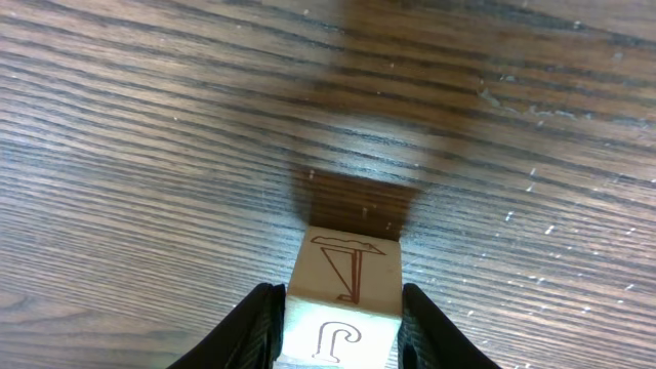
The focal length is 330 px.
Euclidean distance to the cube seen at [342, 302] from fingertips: 14 millimetres
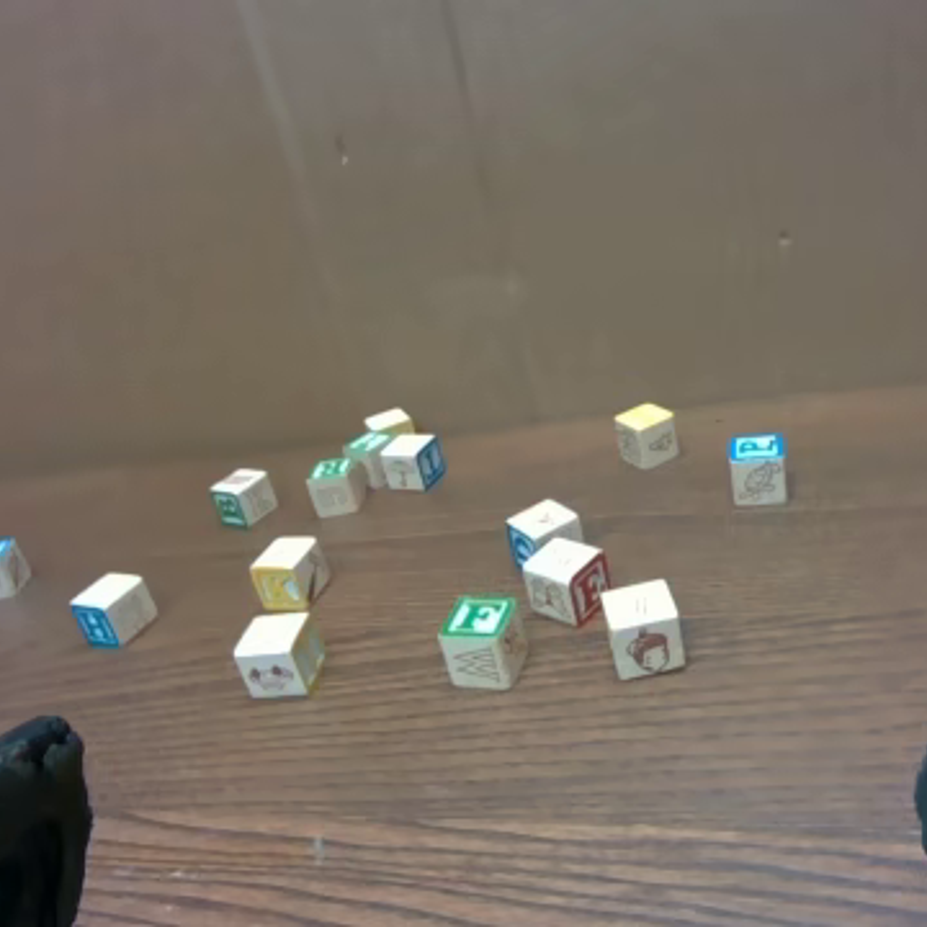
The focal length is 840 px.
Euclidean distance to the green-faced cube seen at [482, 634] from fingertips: 286 millimetres
